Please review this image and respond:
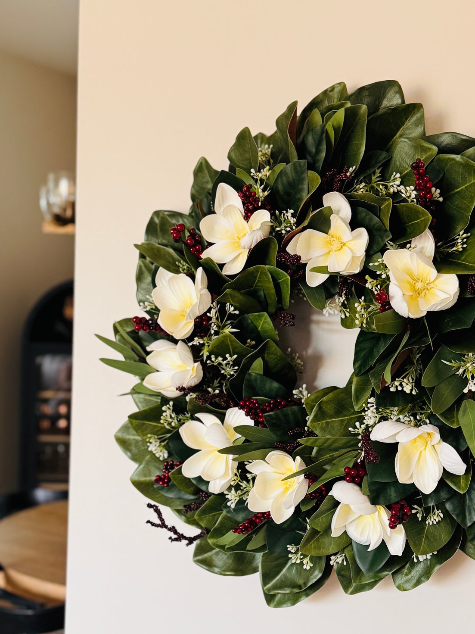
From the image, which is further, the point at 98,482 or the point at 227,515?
the point at 98,482

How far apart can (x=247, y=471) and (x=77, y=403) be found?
35 cm

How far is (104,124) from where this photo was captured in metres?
1.05

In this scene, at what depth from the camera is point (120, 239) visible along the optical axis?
1032 mm

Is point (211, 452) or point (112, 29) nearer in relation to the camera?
point (211, 452)

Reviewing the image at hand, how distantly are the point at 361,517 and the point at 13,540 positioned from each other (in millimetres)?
2066

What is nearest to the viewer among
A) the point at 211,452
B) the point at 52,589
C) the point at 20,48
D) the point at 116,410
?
the point at 211,452

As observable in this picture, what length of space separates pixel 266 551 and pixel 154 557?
0.23 metres

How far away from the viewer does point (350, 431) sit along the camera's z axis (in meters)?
0.77

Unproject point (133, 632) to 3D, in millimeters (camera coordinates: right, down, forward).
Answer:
(-156, 471, 1002)

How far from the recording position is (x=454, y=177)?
0.73 m

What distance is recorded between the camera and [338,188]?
793 millimetres

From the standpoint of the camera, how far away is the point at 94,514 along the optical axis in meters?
1.04

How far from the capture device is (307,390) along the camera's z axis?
2.87 feet

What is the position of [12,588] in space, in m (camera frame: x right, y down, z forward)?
(-0.76, 0.92, 2.28)

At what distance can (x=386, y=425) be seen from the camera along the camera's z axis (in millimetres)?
716

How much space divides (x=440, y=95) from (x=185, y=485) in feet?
1.87

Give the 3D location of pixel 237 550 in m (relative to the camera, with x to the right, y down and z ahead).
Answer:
(0.00, 0.30, 0.87)

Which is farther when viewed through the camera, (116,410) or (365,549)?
(116,410)

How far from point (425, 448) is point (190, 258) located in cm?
37

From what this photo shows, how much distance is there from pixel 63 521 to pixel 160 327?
210cm

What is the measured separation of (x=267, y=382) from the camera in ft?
2.70

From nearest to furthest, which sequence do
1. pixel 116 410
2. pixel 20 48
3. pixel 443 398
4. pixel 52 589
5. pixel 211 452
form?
1. pixel 443 398
2. pixel 211 452
3. pixel 116 410
4. pixel 52 589
5. pixel 20 48
